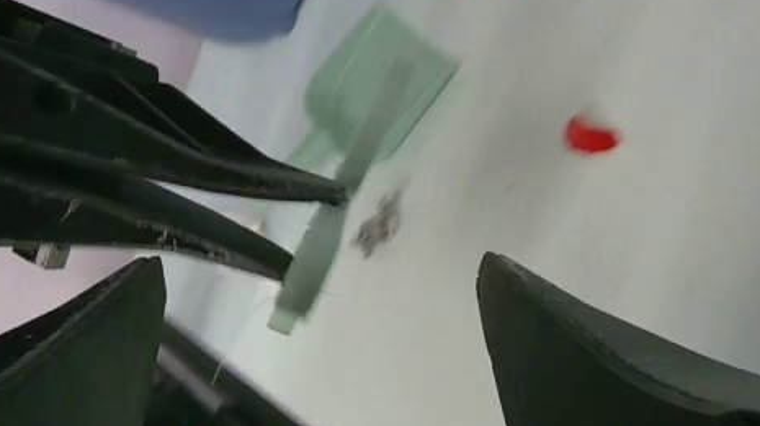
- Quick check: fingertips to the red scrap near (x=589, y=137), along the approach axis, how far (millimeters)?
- About 213 mm.
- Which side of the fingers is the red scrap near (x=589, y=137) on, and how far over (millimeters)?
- Right 176 mm.
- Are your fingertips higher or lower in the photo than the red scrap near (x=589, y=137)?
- Lower.
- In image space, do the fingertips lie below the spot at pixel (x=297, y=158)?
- Yes.
